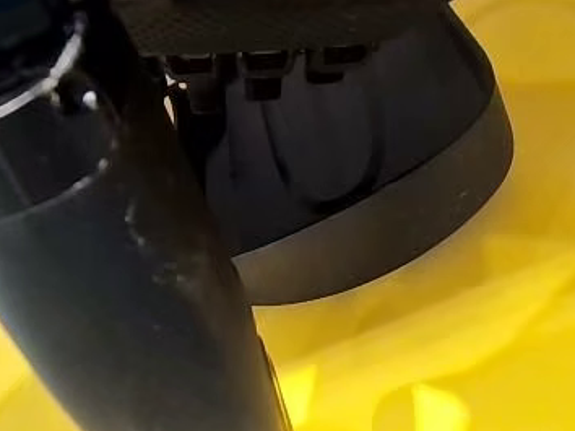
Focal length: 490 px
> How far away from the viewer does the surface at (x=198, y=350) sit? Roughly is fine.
Estimated at 7 centimeters.
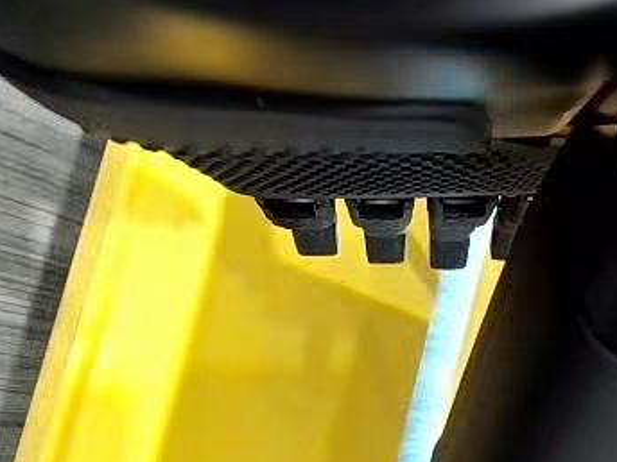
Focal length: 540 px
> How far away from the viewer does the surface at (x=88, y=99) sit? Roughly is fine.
Estimated at 7 centimeters.
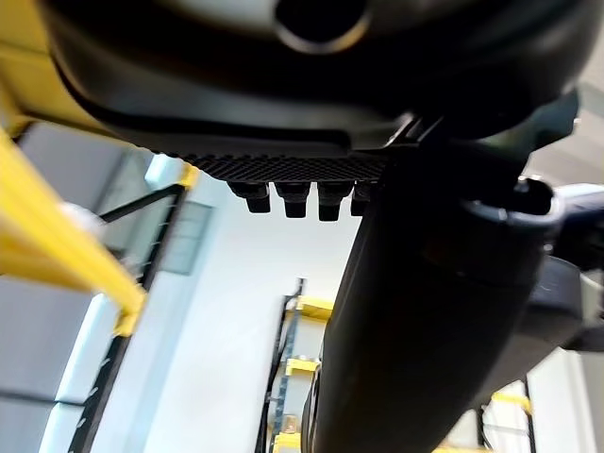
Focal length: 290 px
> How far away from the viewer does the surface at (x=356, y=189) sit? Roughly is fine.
Estimated at 11 centimeters.
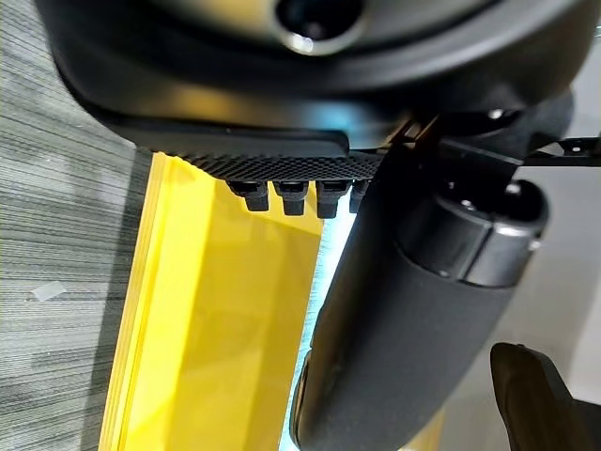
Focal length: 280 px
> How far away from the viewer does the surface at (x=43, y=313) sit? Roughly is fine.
Estimated at 51 centimeters.
